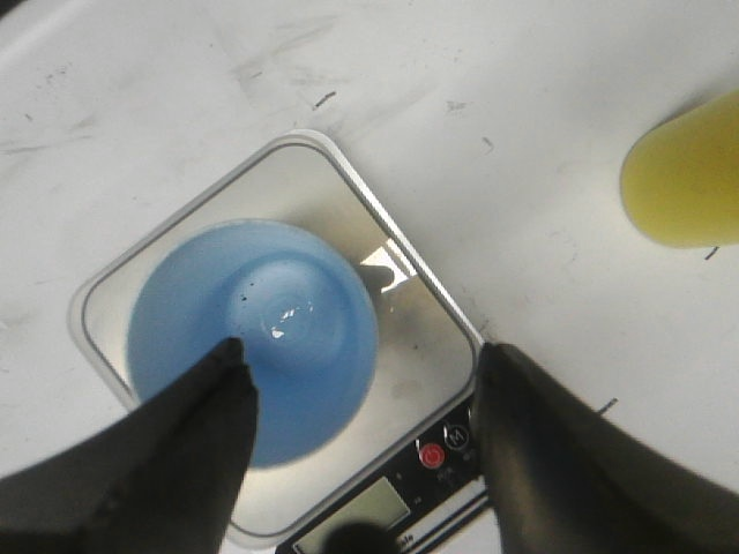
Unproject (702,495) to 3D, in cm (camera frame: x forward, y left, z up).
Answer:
(6.9, -4.0, -3.0)

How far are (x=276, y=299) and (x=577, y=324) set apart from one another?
0.152 metres

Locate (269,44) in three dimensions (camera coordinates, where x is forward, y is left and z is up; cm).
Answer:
(29.1, 5.2, 10.6)

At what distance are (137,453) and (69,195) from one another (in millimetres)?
248

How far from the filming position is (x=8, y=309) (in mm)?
286

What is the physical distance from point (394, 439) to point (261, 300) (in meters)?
0.085

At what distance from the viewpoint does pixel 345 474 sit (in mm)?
250

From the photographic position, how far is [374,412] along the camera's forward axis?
0.251 metres

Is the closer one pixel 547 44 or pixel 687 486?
pixel 687 486

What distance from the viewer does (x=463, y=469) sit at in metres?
0.265

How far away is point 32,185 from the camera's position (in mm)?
288

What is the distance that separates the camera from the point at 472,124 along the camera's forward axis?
11.43 inches

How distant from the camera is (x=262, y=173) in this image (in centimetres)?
25.2

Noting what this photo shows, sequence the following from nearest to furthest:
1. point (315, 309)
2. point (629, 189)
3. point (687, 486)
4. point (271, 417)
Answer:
point (687, 486) → point (271, 417) → point (315, 309) → point (629, 189)

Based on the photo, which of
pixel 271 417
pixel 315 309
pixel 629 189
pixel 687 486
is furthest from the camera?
pixel 629 189

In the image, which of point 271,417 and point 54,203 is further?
point 54,203

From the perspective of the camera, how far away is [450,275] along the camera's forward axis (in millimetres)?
288

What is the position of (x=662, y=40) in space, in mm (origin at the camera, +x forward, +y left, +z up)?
(291, -149, 107)

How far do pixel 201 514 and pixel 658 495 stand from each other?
7.0 cm

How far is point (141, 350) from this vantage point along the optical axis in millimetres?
168

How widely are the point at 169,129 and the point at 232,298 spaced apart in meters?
0.107

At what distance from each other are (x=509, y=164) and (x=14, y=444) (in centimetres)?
28.6

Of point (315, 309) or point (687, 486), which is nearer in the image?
point (687, 486)
